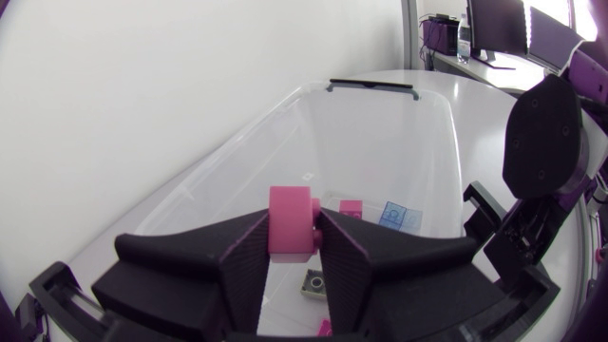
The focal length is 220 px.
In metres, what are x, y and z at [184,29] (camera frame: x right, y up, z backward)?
(-0.251, 0.284, -0.383)

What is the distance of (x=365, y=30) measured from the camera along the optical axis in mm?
861

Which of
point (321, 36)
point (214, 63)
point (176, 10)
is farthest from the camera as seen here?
point (321, 36)

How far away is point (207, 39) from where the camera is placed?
0.432m

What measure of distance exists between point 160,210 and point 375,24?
1175 mm

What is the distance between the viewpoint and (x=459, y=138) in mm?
390

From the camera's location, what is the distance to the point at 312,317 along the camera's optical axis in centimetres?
19.8

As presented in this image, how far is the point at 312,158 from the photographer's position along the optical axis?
0.980 ft

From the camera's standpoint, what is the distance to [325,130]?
0.293 meters

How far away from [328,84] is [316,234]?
21.6 cm

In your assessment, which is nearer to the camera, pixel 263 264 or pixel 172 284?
pixel 172 284

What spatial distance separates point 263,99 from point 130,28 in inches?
16.51

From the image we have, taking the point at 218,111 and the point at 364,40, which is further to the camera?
the point at 364,40

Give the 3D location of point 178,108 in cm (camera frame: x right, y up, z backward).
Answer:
(-27.3, 10.8, -44.3)

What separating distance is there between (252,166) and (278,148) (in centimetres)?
4.1

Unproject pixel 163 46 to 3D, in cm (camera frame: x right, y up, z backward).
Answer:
(-28.8, 23.9, -36.5)

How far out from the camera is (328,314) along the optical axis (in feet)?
0.645

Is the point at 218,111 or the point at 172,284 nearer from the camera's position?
the point at 172,284

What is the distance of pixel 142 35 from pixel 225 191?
0.408m

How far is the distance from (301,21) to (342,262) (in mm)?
717

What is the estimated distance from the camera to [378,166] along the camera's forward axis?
0.290 m

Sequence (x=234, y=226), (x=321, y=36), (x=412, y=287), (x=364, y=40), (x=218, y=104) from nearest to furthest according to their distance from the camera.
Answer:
1. (x=412, y=287)
2. (x=234, y=226)
3. (x=218, y=104)
4. (x=321, y=36)
5. (x=364, y=40)

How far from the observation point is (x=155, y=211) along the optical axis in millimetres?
132
